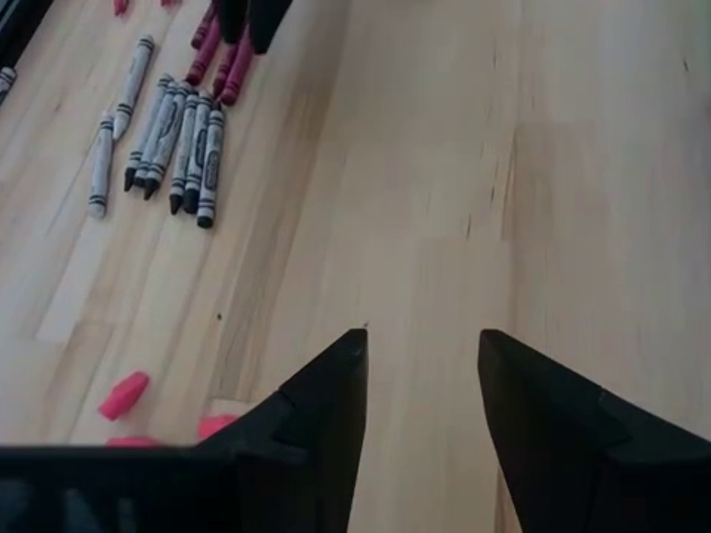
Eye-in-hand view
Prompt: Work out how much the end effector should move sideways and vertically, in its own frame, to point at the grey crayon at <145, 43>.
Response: left 18.5 cm, up 9.2 cm

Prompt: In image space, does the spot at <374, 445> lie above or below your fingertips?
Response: below

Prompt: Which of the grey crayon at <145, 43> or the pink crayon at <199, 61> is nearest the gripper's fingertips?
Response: the pink crayon

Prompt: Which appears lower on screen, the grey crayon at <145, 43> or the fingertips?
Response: the fingertips

